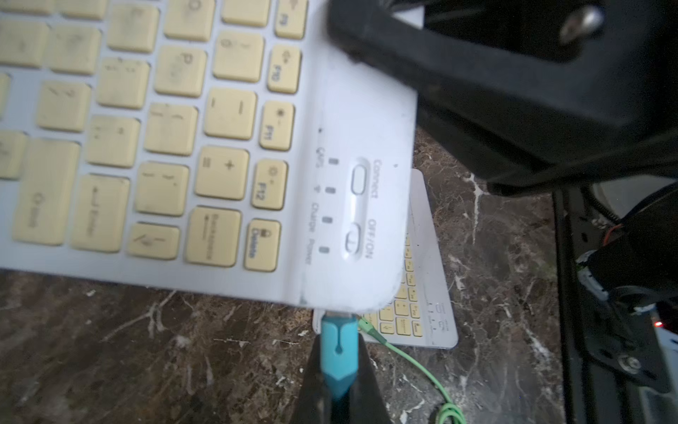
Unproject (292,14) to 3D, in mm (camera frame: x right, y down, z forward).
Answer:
(-13, -57, 73)

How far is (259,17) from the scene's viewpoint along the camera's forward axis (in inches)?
2.86

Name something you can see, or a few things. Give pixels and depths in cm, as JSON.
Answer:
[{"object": "keyboard", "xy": [165, 147], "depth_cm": 7.1}]

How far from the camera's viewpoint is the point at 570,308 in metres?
0.270

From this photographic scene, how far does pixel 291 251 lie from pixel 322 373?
0.117ft

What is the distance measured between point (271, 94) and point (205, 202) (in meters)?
0.036

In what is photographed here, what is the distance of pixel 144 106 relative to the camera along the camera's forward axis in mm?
72

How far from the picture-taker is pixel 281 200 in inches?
2.71

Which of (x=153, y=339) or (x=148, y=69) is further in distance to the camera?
(x=153, y=339)

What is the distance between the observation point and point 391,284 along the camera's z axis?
6.7 centimetres

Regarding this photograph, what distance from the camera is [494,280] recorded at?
0.286m

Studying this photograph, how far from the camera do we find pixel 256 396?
21.0 cm

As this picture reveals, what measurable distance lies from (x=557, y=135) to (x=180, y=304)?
0.314m

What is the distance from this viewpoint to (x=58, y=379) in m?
0.211

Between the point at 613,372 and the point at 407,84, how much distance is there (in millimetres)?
352

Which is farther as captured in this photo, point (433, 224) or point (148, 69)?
point (433, 224)

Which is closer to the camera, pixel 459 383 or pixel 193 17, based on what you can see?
pixel 193 17

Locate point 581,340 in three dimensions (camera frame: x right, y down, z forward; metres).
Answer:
(0.255, 0.125, 0.246)
